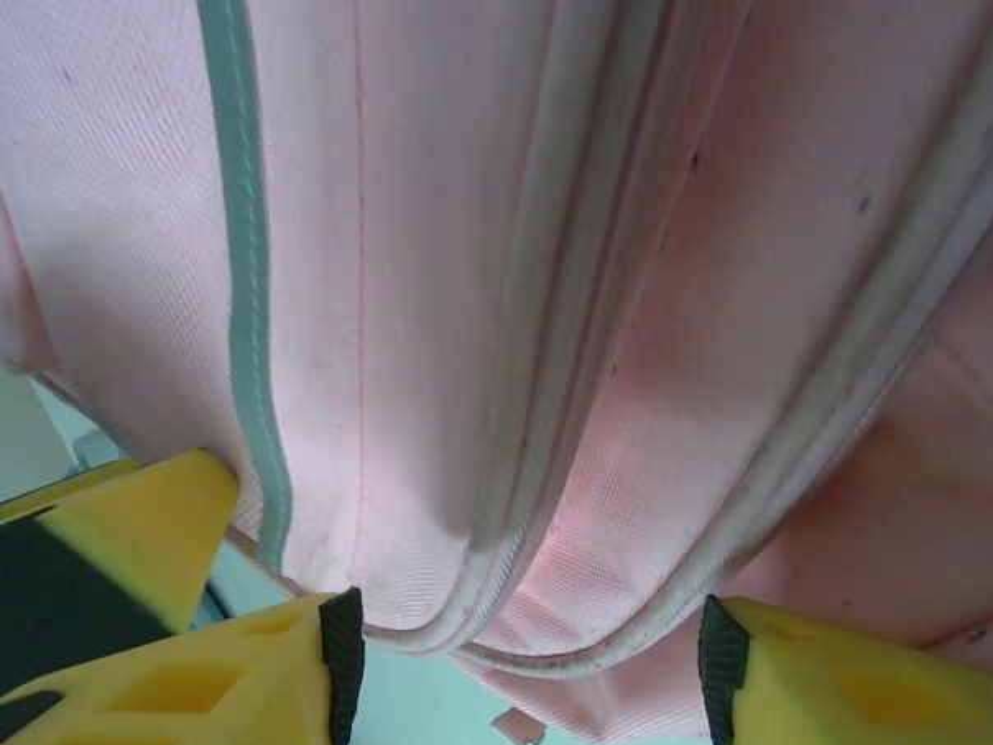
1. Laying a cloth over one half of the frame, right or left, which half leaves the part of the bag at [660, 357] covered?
right
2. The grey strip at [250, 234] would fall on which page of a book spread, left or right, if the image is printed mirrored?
right
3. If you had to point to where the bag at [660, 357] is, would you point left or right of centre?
right
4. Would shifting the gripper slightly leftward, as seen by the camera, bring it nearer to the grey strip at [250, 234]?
yes
